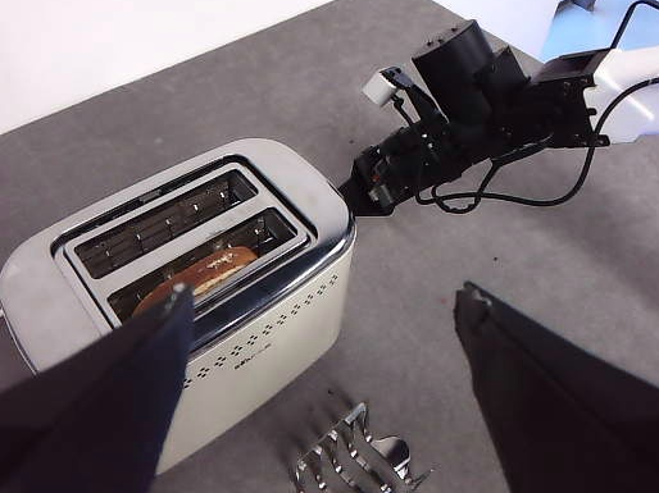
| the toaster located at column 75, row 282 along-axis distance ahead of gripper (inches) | 9.7 |
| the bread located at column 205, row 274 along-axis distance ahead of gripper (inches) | 10.4 |
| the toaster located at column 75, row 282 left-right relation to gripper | left |
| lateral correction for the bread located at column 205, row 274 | left |
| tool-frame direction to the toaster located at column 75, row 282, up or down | down |
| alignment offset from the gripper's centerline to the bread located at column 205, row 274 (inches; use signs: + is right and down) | (-3.5, 5.5) |
